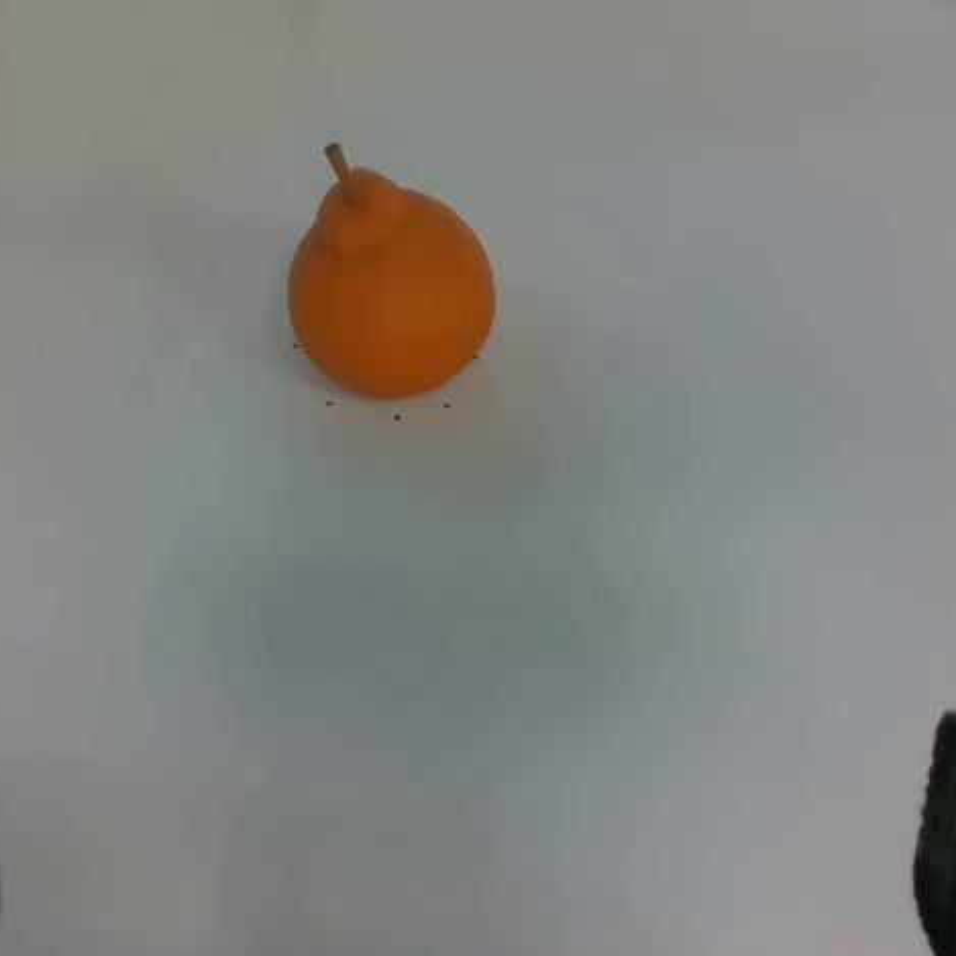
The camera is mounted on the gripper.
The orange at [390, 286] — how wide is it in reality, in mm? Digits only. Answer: 70
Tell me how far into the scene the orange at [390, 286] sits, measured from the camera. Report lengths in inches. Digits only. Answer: 15.7
